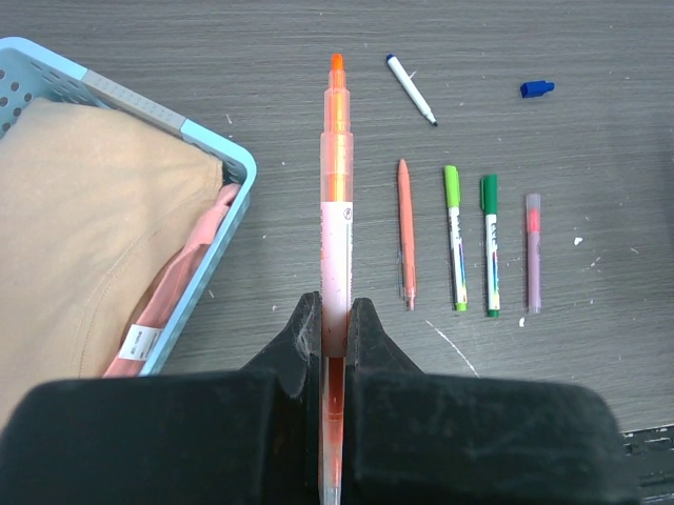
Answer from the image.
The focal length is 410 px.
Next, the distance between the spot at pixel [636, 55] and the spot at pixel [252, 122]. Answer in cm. 44.0 cm
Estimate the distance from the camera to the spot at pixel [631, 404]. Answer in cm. 40.1 cm
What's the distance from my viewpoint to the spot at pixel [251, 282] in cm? 37.1 cm
